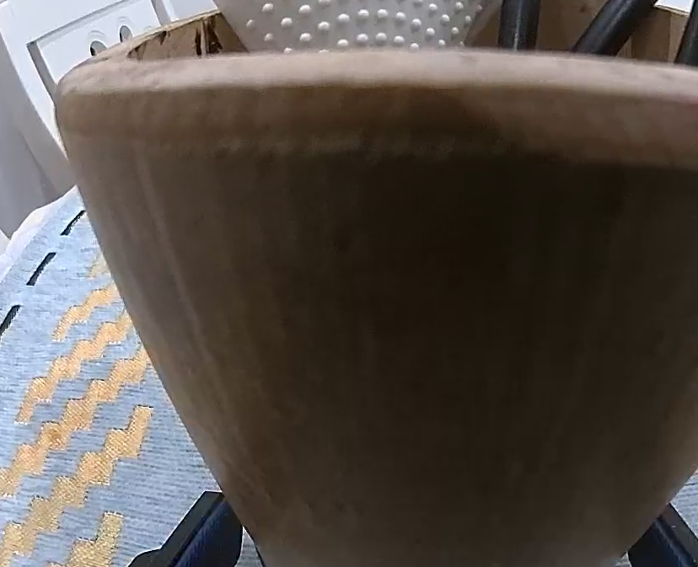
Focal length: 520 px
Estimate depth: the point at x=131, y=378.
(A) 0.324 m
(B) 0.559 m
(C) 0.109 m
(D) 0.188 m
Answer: D
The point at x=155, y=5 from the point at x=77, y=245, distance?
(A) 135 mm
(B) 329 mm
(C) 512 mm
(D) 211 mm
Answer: C
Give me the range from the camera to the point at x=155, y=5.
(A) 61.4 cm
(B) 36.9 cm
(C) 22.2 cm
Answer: A
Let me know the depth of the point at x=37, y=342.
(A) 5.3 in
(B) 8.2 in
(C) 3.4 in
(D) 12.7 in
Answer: B
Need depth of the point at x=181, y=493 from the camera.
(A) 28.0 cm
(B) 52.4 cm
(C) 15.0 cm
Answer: C
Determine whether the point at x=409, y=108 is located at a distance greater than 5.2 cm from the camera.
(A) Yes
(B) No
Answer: B
